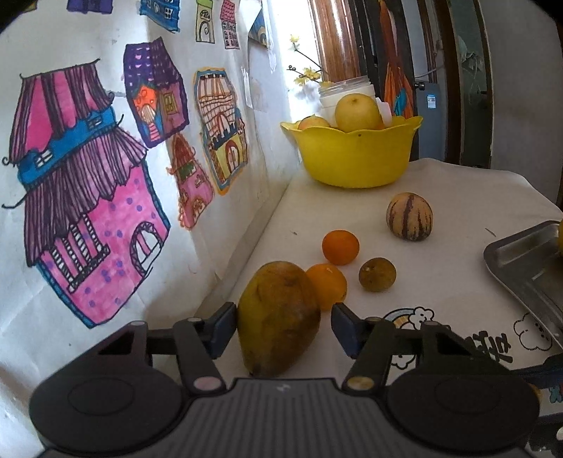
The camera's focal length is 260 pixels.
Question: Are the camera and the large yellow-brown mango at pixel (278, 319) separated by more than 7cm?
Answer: yes

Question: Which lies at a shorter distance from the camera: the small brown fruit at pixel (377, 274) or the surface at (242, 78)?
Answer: the small brown fruit at pixel (377, 274)

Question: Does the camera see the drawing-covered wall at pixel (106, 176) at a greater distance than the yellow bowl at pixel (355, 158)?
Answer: no

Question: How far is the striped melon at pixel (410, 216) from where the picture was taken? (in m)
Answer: approximately 0.227m

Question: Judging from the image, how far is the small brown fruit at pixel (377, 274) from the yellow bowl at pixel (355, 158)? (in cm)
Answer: approximately 18.1cm

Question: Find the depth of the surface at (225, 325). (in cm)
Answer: approximately 12.1cm

